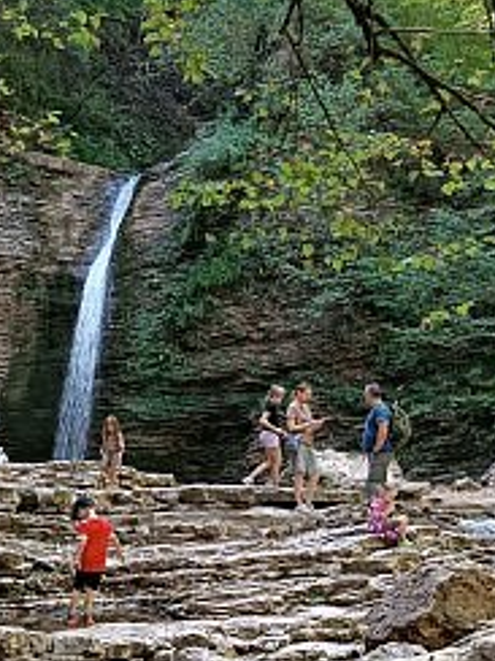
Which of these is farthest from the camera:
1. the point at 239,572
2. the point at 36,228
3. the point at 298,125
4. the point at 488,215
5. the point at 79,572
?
the point at 36,228

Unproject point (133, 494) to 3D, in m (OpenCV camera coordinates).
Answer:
(-1.38, 1.99, 12.72)

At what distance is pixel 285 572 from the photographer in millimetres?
9591

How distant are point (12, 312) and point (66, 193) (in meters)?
3.37

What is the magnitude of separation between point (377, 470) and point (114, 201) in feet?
46.1

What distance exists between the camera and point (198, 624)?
25.9ft

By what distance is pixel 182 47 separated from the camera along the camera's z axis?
6.12 metres

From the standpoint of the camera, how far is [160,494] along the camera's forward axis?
511 inches

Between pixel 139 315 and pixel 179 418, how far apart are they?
242 cm

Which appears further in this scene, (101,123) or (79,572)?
(101,123)

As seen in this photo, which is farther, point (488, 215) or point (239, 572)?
point (488, 215)

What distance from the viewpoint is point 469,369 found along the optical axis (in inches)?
767

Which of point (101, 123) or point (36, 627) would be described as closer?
point (36, 627)

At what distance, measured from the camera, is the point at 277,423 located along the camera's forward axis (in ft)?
48.5

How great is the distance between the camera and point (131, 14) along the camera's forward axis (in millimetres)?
27097

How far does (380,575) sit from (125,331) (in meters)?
13.1

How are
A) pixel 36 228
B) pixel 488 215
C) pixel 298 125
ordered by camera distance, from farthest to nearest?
1. pixel 36 228
2. pixel 488 215
3. pixel 298 125

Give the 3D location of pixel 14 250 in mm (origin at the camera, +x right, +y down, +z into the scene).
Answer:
(-4987, -1708, 22360)

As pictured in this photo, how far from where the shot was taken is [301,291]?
70.0 ft

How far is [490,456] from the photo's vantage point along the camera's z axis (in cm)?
1879

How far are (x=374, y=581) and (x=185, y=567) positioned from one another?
5.71ft

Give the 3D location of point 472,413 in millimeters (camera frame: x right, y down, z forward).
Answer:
(3938, 1475, 19228)

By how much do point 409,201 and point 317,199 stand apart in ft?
51.5
